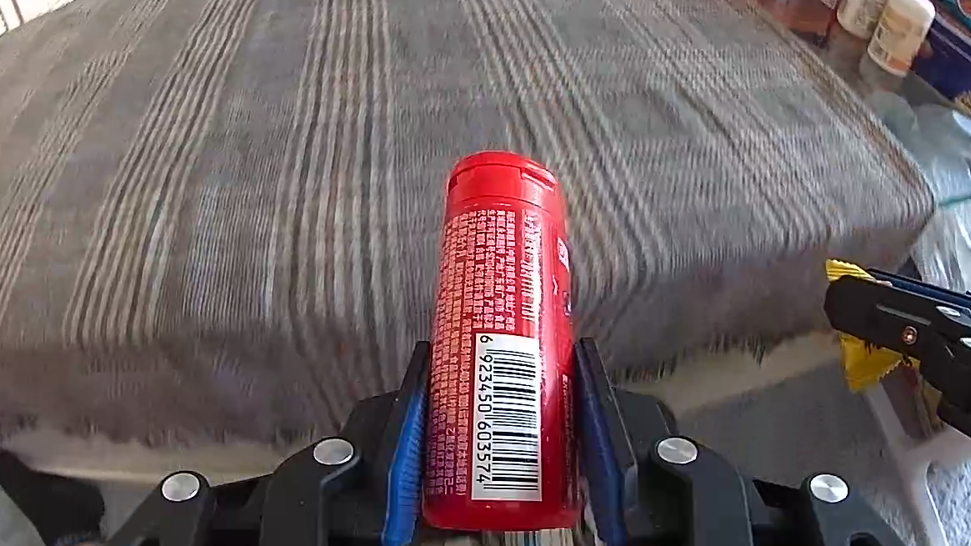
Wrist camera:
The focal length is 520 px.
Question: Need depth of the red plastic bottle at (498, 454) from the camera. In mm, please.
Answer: Around 89 millimetres.

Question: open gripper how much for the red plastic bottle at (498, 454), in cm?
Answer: Around 3.0 centimetres.

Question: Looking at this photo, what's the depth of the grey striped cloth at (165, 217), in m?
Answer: Around 0.232 metres.

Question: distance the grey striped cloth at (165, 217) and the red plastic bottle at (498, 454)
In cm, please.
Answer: Around 23.6 centimetres.

